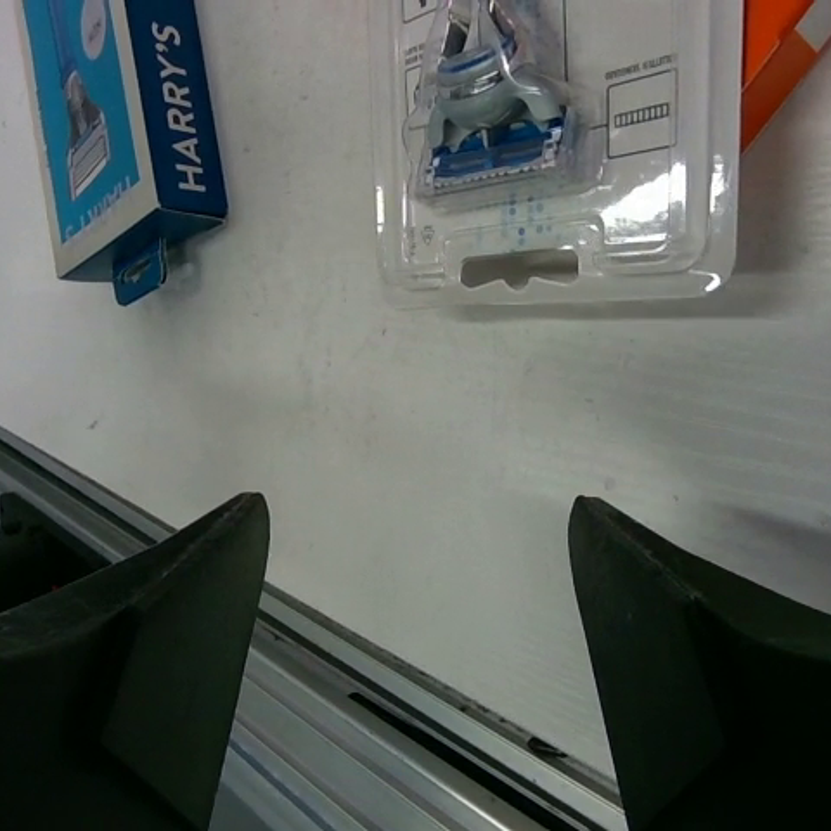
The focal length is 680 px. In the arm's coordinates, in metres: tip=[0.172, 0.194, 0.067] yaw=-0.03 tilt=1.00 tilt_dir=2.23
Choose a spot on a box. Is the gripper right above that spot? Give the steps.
Box: pixel (116, 73)
Going straight down, the gripper lands at: (570, 452)
Error right in the picture: about -0.205 m
Error up in the picture: about 0.139 m
Picture right, in the arm's axes = (cos(yaw), sin(yaw)) = (cos(-0.03), sin(-0.03)) = (1.000, -0.030)
Picture up, in the arm's axes = (-sin(yaw), cos(yaw)) = (0.030, 1.000)
Move = error right * picture right + error up * picture up = -0.205 * (1.000, -0.030) + 0.139 * (0.030, 1.000) = (-0.201, 0.145) m
Target = tip + move = (0.172, 0.194) + (-0.201, 0.145) = (-0.029, 0.339) m
Distance to move = sqrt((-0.201)^2 + 0.145^2) = 0.248 m
Lined up (within 0.02 m)? 0.248 >= 0.02, so no
